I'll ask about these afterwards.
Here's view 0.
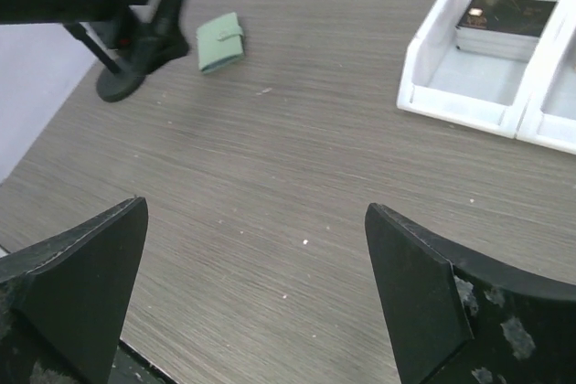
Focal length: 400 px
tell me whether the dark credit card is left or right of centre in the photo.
Right
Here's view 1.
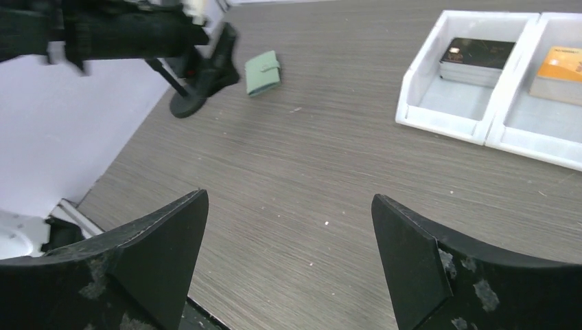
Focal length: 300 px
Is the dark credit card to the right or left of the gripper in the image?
Right
